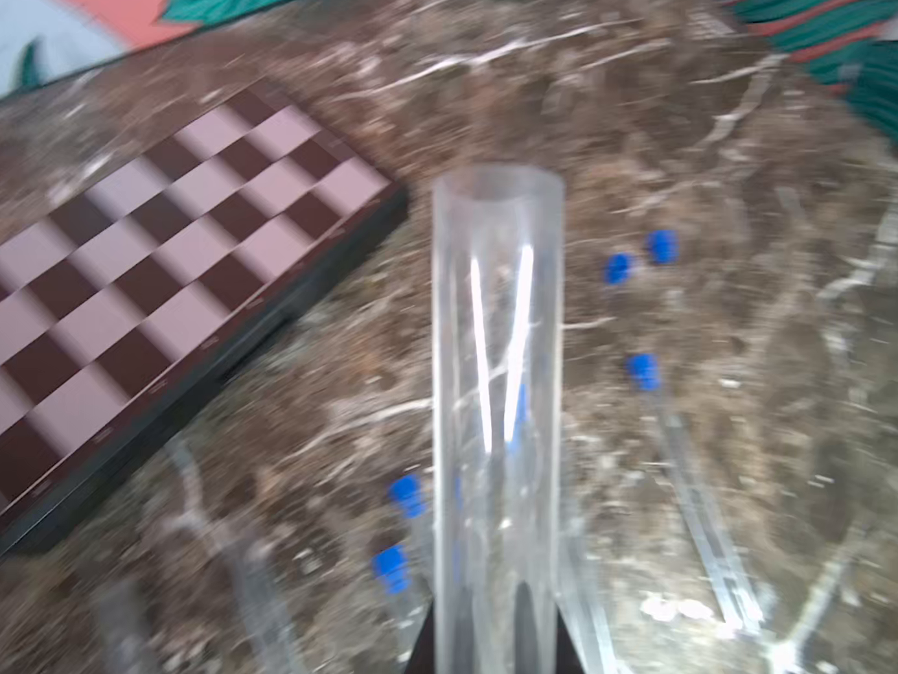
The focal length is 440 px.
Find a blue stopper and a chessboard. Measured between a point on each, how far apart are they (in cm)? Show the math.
Blue stopper: at (643, 364), depth ≈ 29.0 cm
Chessboard: at (59, 356), depth ≈ 23.2 cm
Difference in the image plane ≈ 33.2 cm
Depth difference = 29.0 - 23.2 = 5.8 cm
Straight-line distance = sqrt(difference in the image plane^2 + depth difference^2) = sqrt(33.2^2 + 5.8^2) = 33.7 cm
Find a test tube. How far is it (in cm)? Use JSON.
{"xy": [698, 507], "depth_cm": 26.7}
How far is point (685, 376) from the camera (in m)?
0.30
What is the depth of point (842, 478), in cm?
28.4
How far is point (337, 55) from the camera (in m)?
0.38
